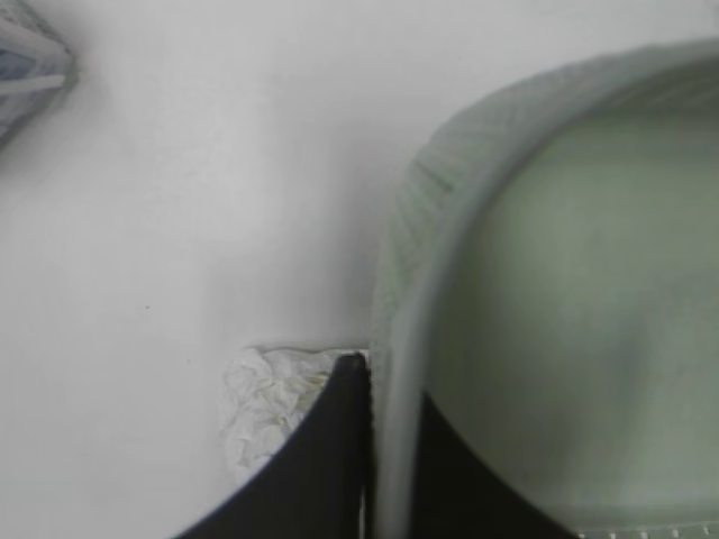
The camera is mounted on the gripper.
The camera's distance to the basket wall at 562,281 comes out to 17 centimeters.
Of point 638,323 and point 303,307, the one nearer the lens is point 638,323.
In this image, the depth of point 373,174 is roughly 22 centimeters.
Straight-line distance, point 72,389 to the basket wall at 562,281: 19 centimeters.
The range from the camera to point 32,292 is 22 centimeters.
Along the camera's viewing axis, point 254,155 is 22 centimeters out.
